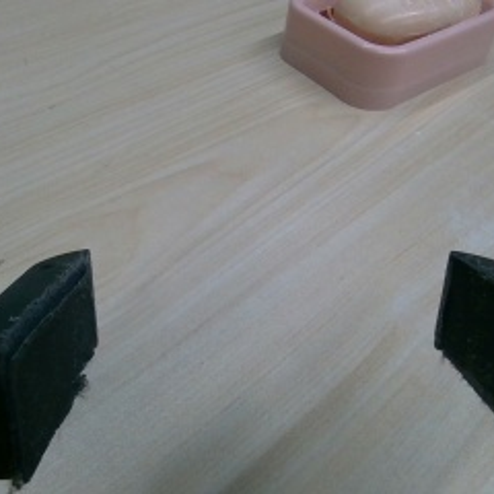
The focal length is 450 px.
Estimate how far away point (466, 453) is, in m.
0.143
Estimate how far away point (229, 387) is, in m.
0.154
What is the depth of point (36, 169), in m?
0.215
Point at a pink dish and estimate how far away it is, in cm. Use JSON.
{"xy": [371, 75], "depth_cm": 24.2}
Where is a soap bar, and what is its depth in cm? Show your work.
Position in the image: (427, 19)
Edges: (336, 22), (460, 22)
Span in the image = 460 − 336 = 124 px
True span ≈ 7.0 cm
Distance from the camera = focal length × true span / span in the image = 450 × 7.0 / 124 = 25.4 cm
